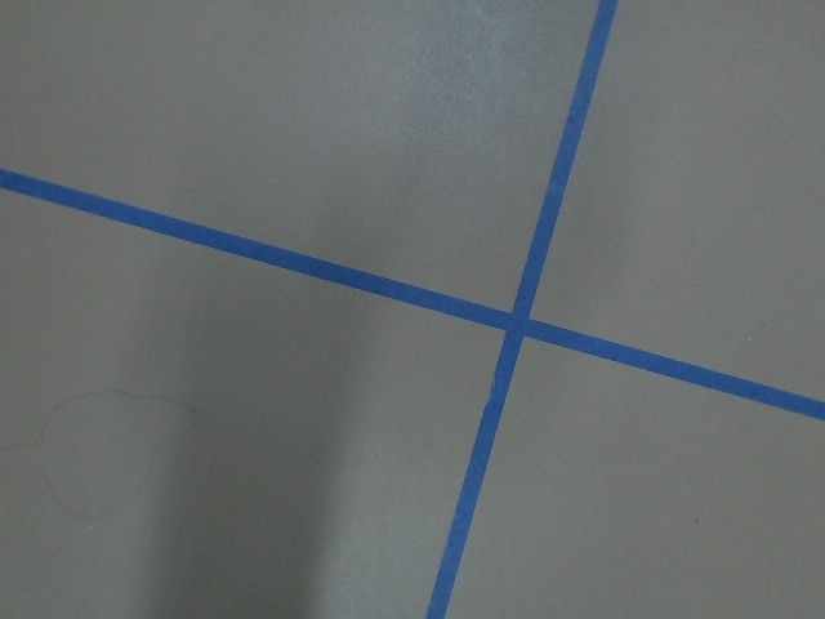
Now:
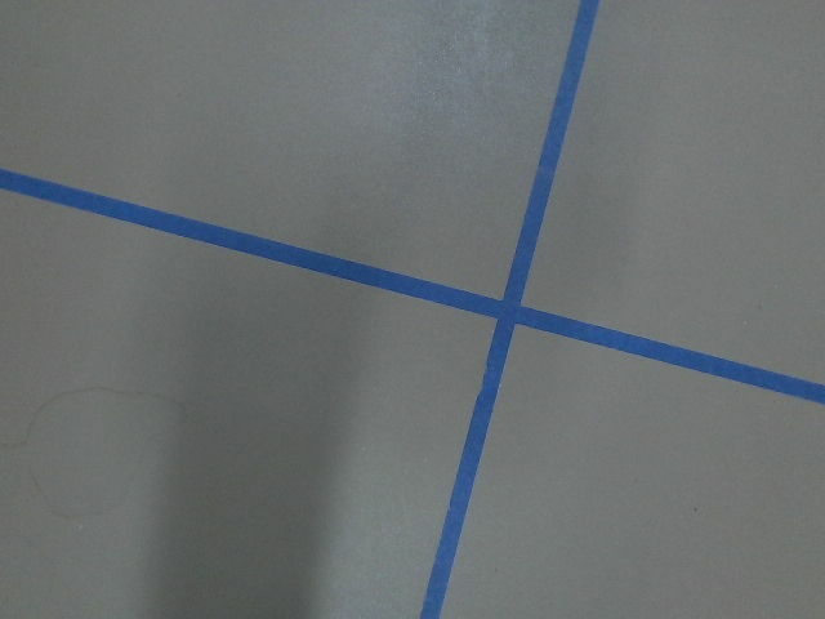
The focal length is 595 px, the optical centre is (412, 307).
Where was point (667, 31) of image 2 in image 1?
[676, 54]
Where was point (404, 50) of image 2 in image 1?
[420, 68]
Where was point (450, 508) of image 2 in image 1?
[456, 516]
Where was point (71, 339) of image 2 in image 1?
[88, 342]
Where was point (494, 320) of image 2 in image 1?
[502, 332]
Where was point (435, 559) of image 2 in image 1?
[440, 565]
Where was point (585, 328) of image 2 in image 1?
[592, 342]
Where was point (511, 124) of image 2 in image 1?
[522, 141]
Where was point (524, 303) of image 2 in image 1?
[532, 316]
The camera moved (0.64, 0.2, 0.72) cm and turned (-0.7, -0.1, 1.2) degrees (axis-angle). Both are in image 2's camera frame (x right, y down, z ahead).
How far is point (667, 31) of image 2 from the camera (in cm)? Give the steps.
Same point in image 1: (676, 54)
Lens distortion: small
Without the rotation = (676, 54) rotated by (0.7, 0.1, -1.2) degrees = (673, 40)
Parallax in y = 40 − 31 = 9 px, too small to triangulate
Depth by eye ≈ 33.0 cm
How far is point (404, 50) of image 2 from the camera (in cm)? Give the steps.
Same point in image 1: (420, 68)
Lens distortion: small
Without the rotation = (420, 68) rotated by (0.7, 0.1, -1.2) degrees = (416, 59)
Parallax in x = 416 − 404 = 12 px
Pixels from centre = 416 − 412 = 4 px
Depth = (focal length × move right − pixels from centre × move ahead) / parallax = (595 × 0.64 − 4 × 0.72) / 12 = (380.8 − 2.88) / 12 = 377.92 / 12 = 31.5 cm
